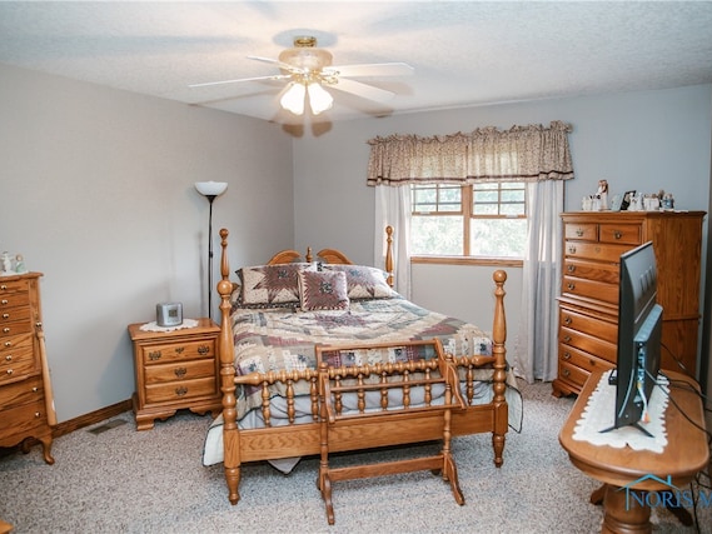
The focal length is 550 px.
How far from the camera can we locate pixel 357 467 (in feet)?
9.21

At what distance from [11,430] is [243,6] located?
2.50 metres

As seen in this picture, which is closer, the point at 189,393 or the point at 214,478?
the point at 214,478

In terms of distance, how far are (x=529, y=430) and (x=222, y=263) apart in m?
2.66

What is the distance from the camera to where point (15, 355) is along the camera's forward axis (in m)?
2.99

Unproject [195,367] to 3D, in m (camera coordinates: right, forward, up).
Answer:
(-1.12, 3.88, -0.70)

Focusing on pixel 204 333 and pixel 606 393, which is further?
pixel 204 333

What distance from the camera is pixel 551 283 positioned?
4.63 m

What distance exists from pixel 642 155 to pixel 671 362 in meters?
1.63

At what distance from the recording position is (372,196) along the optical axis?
5.34 meters

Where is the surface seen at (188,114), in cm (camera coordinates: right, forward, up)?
(-135, 448, 123)

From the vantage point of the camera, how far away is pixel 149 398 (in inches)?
148

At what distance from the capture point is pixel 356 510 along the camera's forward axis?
8.87ft

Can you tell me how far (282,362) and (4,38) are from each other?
2.17m

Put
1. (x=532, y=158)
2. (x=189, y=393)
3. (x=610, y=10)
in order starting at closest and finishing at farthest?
(x=610, y=10) < (x=189, y=393) < (x=532, y=158)

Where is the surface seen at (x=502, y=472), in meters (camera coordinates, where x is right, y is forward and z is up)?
(0.82, 3.08, -1.14)

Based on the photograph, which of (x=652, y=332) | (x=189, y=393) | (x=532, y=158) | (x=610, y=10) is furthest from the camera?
(x=532, y=158)

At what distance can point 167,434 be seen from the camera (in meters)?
3.64

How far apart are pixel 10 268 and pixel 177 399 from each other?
1343 millimetres

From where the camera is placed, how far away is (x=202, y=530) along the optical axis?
8.37ft

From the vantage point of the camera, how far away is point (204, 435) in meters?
3.61

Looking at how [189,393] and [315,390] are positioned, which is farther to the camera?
[189,393]

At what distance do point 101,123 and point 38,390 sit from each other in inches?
72.2
